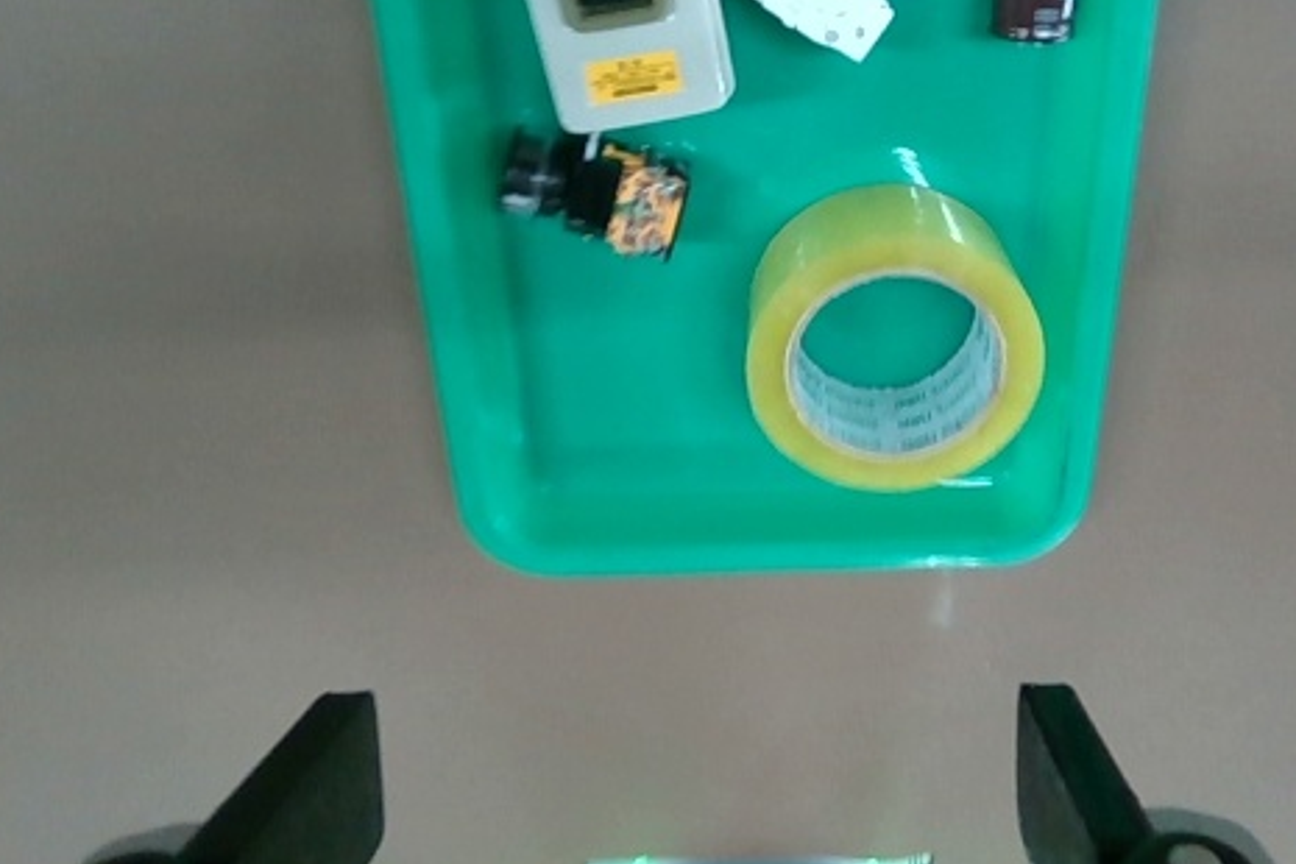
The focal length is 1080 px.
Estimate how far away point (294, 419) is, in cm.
46.1
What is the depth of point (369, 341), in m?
0.45
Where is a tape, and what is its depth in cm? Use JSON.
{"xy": [904, 438], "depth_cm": 42.7}
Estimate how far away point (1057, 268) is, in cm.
42.4
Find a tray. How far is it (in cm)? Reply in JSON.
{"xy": [611, 452], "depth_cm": 47.1}
